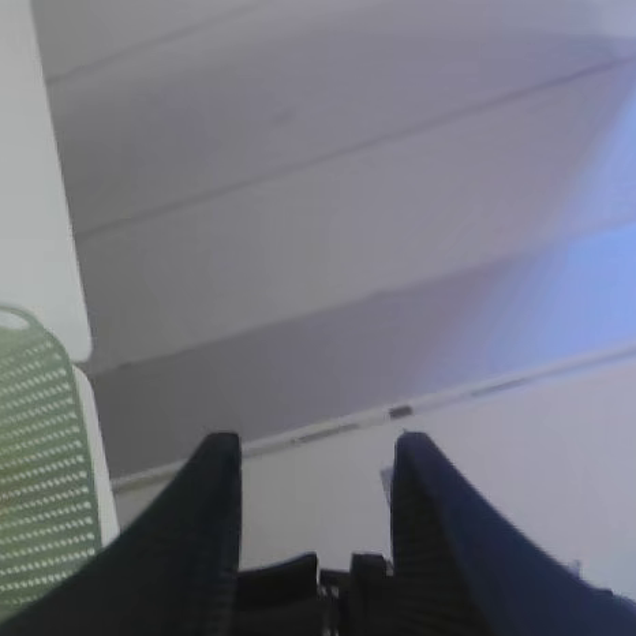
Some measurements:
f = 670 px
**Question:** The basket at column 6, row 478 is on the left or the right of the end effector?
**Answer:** left

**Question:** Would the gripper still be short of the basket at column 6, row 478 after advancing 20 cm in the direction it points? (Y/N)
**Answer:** Y

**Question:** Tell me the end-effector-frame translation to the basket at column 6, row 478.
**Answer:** left: 22.6 cm, down: 22.5 cm and forward: 31.7 cm

